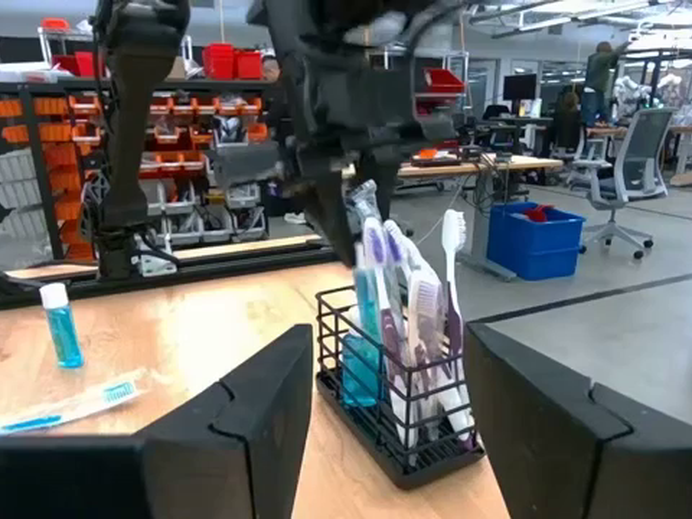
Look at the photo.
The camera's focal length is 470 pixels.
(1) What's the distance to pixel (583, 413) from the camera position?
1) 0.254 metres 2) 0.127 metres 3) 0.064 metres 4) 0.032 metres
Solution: 3
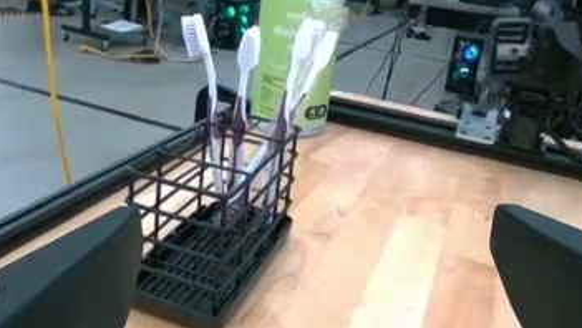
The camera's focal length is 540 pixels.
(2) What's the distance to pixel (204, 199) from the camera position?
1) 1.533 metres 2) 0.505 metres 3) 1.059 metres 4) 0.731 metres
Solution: 2
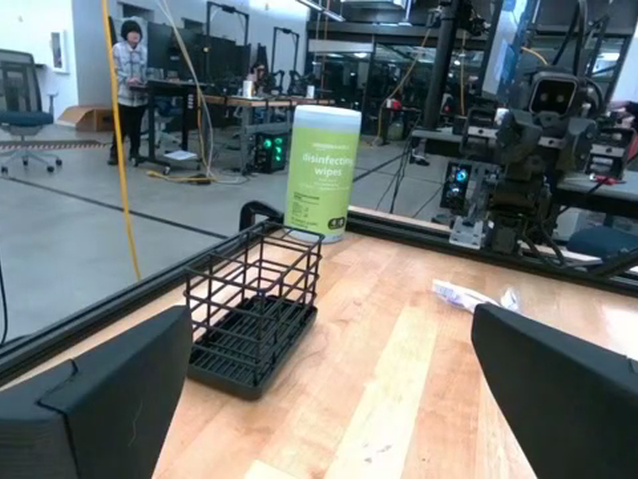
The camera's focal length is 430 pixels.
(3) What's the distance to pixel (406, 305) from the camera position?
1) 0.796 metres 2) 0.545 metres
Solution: 2
